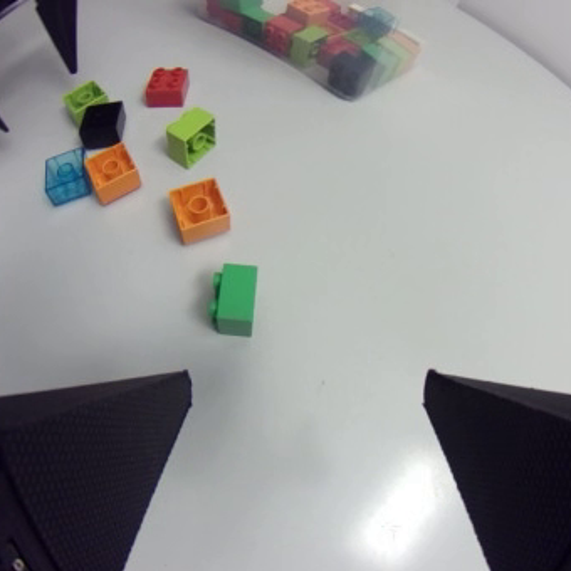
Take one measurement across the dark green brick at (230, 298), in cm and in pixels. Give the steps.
Real size ≈ 2.2 cm
Opposite edges: (213, 297), (255, 301)
Size in pixels = √((255 − 213)² + (301 − 297)²) = 42 px
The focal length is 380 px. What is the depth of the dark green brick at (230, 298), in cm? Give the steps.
Depth = focal length × real size / size in pixels = 380 × 2.2 / 42 = 19.9 cm
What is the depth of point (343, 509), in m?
0.191
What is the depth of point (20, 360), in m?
0.187
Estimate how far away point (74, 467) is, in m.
0.049
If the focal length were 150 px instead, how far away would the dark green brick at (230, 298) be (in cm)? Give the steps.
Depth = focal length × real size / size in pixels = 150 × 2.2 / 42 = 7.9 cm
